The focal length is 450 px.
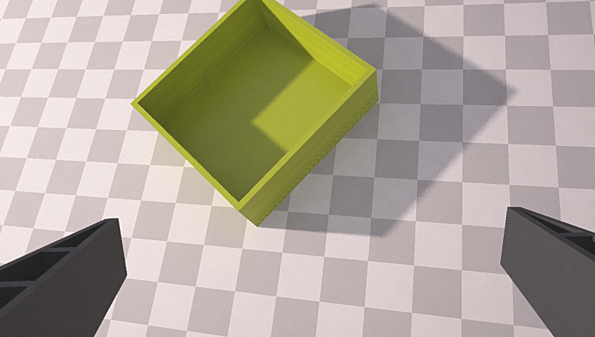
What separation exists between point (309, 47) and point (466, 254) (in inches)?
7.05

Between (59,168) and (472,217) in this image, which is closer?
(472,217)

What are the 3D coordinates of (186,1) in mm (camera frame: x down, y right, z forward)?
(-145, -97, 392)

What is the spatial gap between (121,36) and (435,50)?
0.263m

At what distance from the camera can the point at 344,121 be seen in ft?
0.982

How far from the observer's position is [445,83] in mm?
316

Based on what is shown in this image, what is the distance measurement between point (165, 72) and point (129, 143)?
7.0 centimetres

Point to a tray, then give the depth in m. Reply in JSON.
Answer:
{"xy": [259, 103], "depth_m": 0.337}

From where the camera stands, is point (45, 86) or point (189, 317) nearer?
point (189, 317)

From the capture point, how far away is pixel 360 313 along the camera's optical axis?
27.3 centimetres

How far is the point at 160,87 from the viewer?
31.9 centimetres

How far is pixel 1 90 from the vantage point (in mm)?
399

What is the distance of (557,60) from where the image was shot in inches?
12.03

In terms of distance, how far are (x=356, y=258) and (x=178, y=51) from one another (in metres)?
0.224

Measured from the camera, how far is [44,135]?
1.217ft

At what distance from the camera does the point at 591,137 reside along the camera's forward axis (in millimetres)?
283

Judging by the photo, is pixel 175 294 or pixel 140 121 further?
pixel 140 121

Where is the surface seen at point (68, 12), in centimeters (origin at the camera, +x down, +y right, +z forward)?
(-14.4, -21.2, 41.7)
